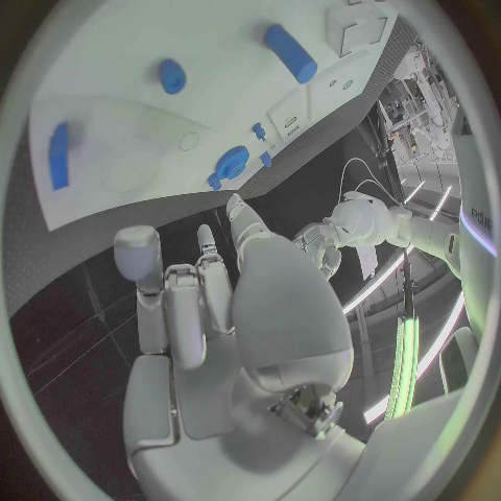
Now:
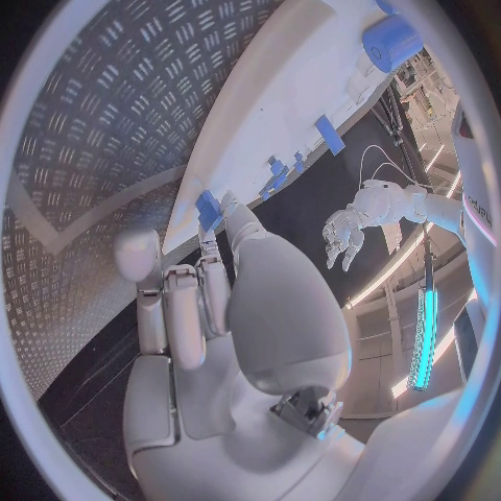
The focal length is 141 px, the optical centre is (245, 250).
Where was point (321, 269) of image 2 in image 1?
hidden
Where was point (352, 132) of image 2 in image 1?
[335, 147]
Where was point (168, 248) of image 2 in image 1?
[58, 221]
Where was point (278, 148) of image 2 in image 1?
[184, 51]
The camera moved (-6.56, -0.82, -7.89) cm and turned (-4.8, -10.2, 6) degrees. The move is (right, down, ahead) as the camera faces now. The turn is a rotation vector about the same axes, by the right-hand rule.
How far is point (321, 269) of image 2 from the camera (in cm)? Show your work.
In image 1: hidden, so can't triangulate
Depth ≈ 106.7 cm
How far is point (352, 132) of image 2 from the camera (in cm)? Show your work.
In image 1: (335, 147)
Lens distortion: too large to triangulate
Depth ≈ 51.2 cm
